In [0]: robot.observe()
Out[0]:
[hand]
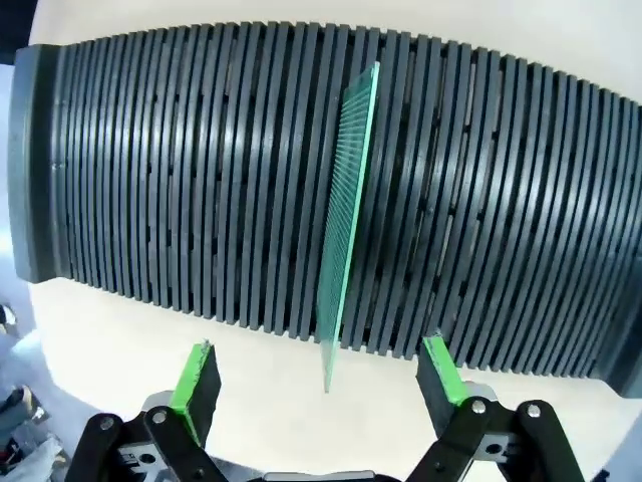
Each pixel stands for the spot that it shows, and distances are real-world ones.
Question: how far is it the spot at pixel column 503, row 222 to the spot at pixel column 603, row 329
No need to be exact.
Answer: 11 cm.

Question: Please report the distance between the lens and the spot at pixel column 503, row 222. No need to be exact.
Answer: 17 cm.

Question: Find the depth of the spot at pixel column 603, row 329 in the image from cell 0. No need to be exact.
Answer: 18 cm.

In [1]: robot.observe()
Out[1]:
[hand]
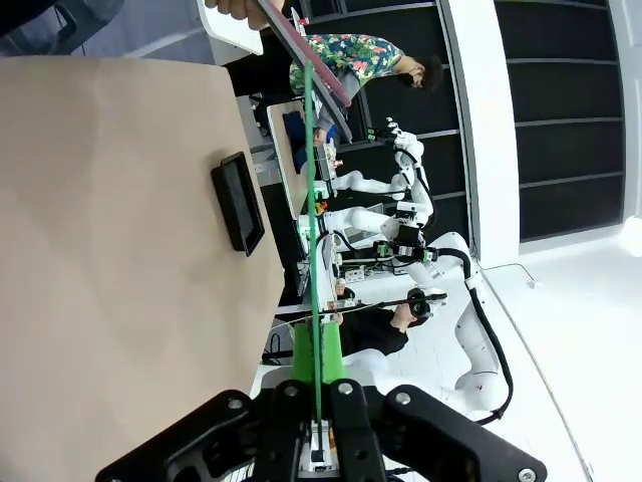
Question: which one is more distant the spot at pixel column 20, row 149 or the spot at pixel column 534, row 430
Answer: The spot at pixel column 534, row 430.

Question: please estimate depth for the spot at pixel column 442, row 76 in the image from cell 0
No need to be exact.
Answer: 17 cm.

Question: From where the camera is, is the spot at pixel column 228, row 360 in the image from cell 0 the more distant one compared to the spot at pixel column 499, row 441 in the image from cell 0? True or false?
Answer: True.

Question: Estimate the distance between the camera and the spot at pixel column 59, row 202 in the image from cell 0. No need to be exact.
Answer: 22 cm.

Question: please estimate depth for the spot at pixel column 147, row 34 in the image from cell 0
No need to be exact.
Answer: 18 cm.

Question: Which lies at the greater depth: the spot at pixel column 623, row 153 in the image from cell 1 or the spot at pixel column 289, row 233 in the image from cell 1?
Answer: The spot at pixel column 623, row 153 in the image from cell 1.

